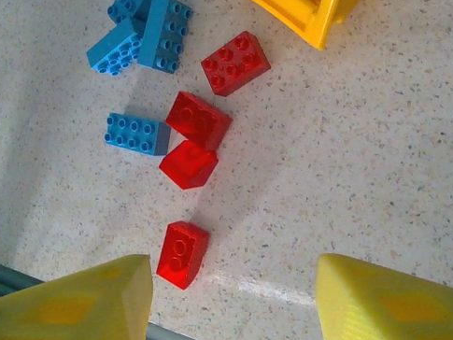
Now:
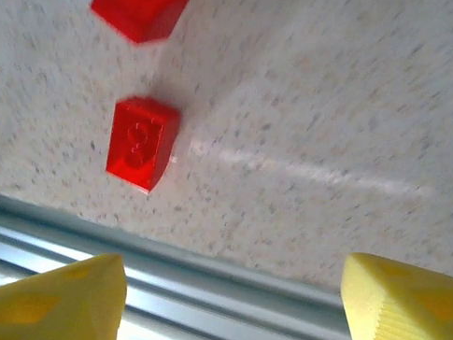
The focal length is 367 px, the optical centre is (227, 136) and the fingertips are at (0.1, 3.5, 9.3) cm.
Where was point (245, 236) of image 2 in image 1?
[252, 333]
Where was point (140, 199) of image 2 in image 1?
[178, 300]
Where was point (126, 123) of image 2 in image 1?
[173, 239]
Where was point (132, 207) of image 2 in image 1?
[171, 307]
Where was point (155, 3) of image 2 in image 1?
[196, 165]
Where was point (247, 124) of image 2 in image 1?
[252, 243]
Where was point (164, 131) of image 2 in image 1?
[197, 245]
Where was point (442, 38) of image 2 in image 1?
[366, 189]
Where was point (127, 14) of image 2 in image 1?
[180, 170]
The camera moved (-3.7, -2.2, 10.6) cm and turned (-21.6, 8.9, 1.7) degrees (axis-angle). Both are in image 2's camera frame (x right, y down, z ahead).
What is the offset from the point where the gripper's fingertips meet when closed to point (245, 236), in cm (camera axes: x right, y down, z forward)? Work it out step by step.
In image 1: (252, 333)
Lens distortion: small
Corrected for the turn = (252, 333) rotated by (21.6, -8.9, -1.7) degrees = (198, 179)
Shift in y = 179 - 236 = -57 px
Pixels from centre = 179 - 136 = 43 px
Depth = (focal length * move down - pixels from centre * move ahead) / shift = (367 * (-2.2) - 43 * 10.6) / (-57) = (-807.4 - 455.8) / (-57) = -1263.2 / (-57) = 22.2 cm
Right of the camera = (x - centre x) * depth / focal length = (245 - 227) * 22.2 / 367 = 1.1 cm
Down from the camera = (y - centre y) * depth / focal length = (236 - 136) * 22.2 / 367 = 6.0 cm
From the fingertips = (right, down, depth) - fingertips = (1.1, 6.0, 22.2) - (0.1, 3.5, 9.3) = (1.0, 2.5, 12.9) cm
Would closing now pinch that exact spot? no
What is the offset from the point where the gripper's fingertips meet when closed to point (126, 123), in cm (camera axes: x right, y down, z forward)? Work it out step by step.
In image 1: (173, 239)
Lens distortion: small
Corrected for the turn = (173, 239) rotated by (21.6, -8.9, -1.7) degrees = (116, 101)
Shift in y = 101 - 123 = -22 px
Pixels from centre = 101 - 136 = -35 px
Depth = (focal length * move down - pixels from centre * move ahead) / shift = (367 * (-2.2) - (-35) * 10.6) / (-22) = (-807.4 - (-371)) / (-22) = -436.4 / (-22) = 19.8 cm
Right of the camera = (x - centre x) * depth / focal length = (126 - 227) * 19.8 / 367 = -5.4 cm
Down from the camera = (y - centre y) * depth / focal length = (123 - 136) * 19.8 / 367 = -0.7 cm
From the fingertips = (right, down, depth) - fingertips = (-5.4, -0.7, 19.8) - (0.1, 3.5, 9.3) = (-5.5, -4.2, 10.5) cm
Would closing now pinch that exact spot? no
